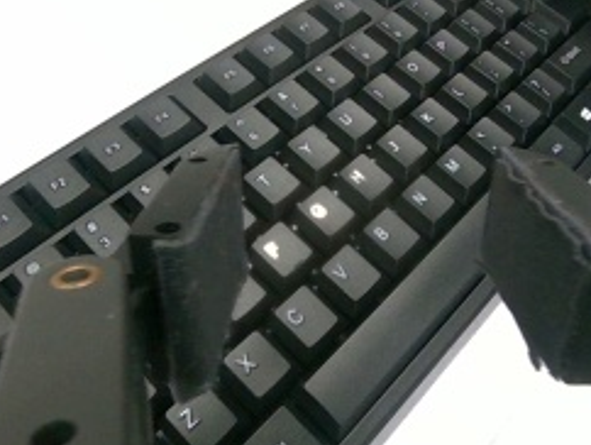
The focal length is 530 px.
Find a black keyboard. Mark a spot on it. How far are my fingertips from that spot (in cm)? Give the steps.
Where the fingertips would meet: at (353, 214), depth: about 10.8 cm
Black keyboard: at (472, 50), depth: about 21.2 cm
Forward = object depth - fingertip depth = 21.2 - 10.8 = 10.4 cm
Right of the fingertips: about 5.2 cm
Down from the fingertips: about -7.0 cm
Distance = sqrt(forward^2 + right^2 + down^2) = sqrt(10.4^2 + 5.2^2 + (-7.0)^2) = 13.6 cm
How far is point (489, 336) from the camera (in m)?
0.173
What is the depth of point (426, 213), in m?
0.169
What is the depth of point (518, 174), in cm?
10.0
